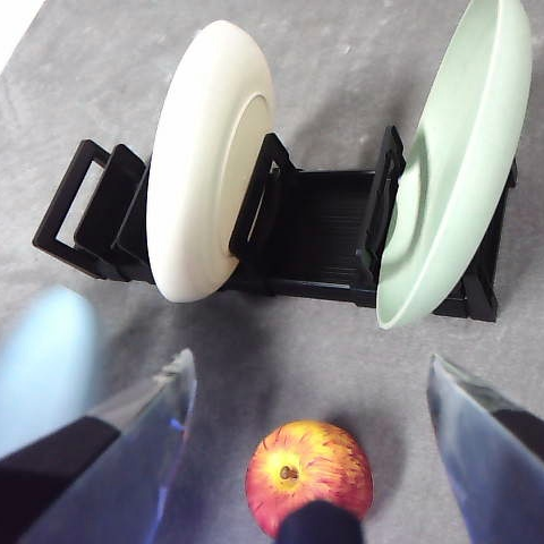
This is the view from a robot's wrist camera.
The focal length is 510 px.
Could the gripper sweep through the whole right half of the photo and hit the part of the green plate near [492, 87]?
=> yes
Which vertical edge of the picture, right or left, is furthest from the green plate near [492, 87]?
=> left
